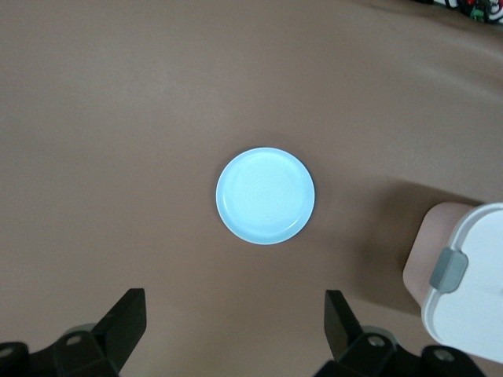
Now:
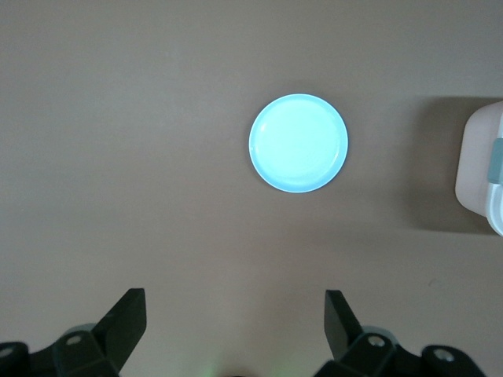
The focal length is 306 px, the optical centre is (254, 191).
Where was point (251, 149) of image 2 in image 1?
[218, 190]
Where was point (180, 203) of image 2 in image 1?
[135, 227]
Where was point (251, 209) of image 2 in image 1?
[206, 247]
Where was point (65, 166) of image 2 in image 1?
[21, 162]
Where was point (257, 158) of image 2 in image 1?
[222, 200]
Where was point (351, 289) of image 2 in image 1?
[287, 343]
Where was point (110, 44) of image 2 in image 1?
[95, 50]
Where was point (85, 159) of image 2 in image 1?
[44, 160]
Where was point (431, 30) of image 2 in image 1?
[413, 117]
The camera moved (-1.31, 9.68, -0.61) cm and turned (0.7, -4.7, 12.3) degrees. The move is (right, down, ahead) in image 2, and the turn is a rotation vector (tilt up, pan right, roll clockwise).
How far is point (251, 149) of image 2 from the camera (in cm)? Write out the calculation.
Same point in image 1: (218, 190)
Lens distortion: small
Corrected for the turn = (218, 190) rotated by (-0.7, 4.7, -12.3) degrees = (244, 199)
Shift in y = 199 - 149 = 50 px
Pixels from centre = 199 - 191 = 8 px
Depth = (focal length · move down - pixels from centre · move ahead) / shift = (306 · 9.68 - 8 · (-0.61)) / 50 = (2962.08 - (-4.88)) / 50 = 2966.96 / 50 = 59.3 cm
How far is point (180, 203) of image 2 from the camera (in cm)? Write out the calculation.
Same point in image 1: (135, 227)
Lens distortion: small
Corrected for the turn = (135, 227) rotated by (-0.7, 4.7, -12.3) degrees = (173, 251)
Shift in y = 251 - 203 = 48 px
Pixels from centre = 251 - 191 = 60 px
Depth = (focal length · move down - pixels from centre · move ahead) / shift = (306 · 9.68 - 60 · (-0.61)) / 48 = (2962.08 - (-36.6)) / 48 = 2998.68 / 48 = 62.5 cm
